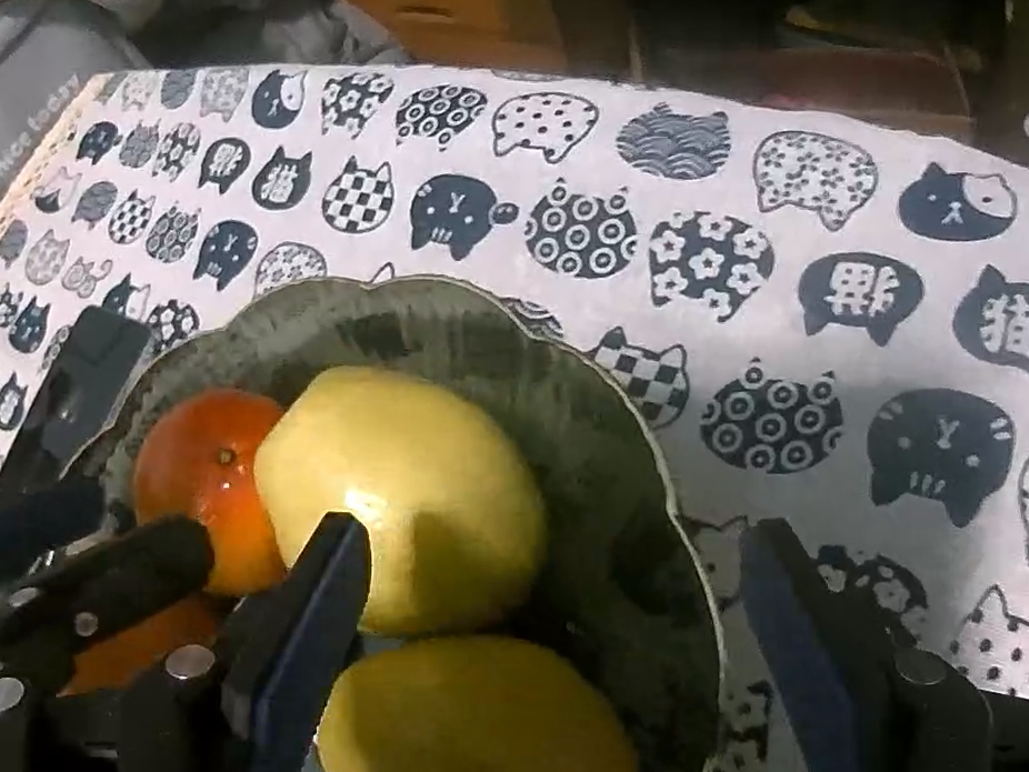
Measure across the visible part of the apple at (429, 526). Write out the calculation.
Physical span: about 7.6 cm
Endpoints: (291, 405), (519, 604)
Span in pixels = sqrt((519 - 291)^2 + (604 - 405)^2) = 303 px
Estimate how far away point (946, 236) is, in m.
0.181
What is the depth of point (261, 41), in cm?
67.3
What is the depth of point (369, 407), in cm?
16.2
